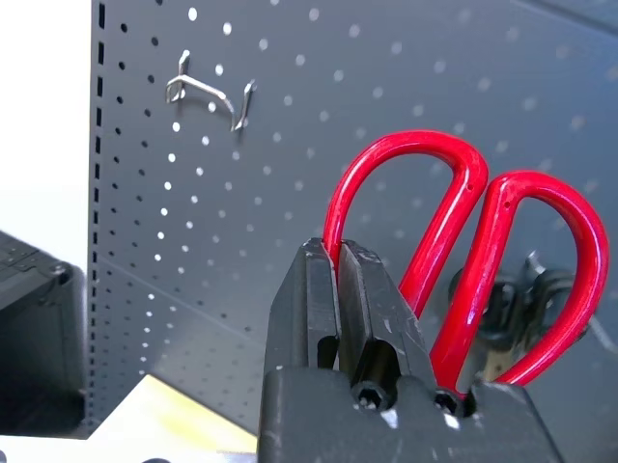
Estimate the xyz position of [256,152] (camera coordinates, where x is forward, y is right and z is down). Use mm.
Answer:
(254, -34, -54)

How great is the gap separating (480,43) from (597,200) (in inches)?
3.94

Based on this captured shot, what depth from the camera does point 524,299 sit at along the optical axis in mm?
196

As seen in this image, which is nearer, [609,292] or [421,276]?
[421,276]

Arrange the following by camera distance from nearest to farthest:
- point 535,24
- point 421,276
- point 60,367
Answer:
point 421,276 → point 535,24 → point 60,367

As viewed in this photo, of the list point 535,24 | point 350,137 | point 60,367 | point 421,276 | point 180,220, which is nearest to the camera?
point 421,276

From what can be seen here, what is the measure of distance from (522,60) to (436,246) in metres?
0.127

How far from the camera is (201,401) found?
0.419 m

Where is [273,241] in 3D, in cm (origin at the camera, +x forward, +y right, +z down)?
(28.3, -2.5, 0.6)

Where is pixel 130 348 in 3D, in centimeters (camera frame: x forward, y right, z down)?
(42.4, -19.7, 12.9)

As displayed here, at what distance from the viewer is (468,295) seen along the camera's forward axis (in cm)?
10.7

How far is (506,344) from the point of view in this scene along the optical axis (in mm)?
210

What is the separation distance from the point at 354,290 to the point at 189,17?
214 millimetres

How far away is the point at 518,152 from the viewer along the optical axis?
7.78 inches

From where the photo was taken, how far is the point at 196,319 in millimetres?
357

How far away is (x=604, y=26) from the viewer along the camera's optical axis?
0.538ft

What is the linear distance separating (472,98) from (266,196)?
14.2 cm

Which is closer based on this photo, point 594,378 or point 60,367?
point 594,378

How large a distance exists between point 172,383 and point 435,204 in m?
0.352

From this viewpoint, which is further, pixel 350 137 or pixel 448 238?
pixel 350 137

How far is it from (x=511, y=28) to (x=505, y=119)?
0.041m

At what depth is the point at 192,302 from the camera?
34.8cm

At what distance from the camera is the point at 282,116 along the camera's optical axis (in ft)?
0.773
